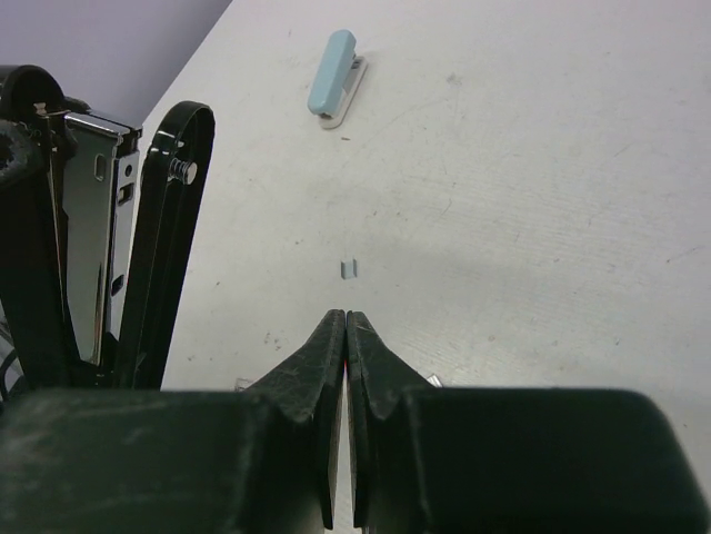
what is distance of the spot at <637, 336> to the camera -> It's 28.5 cm away.
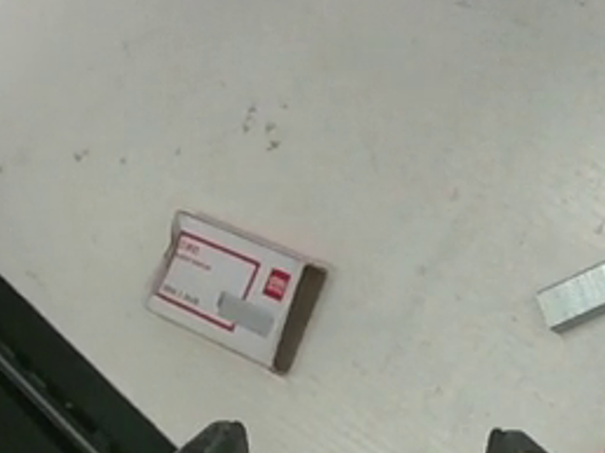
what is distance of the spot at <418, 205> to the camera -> It's 31.2 cm away.
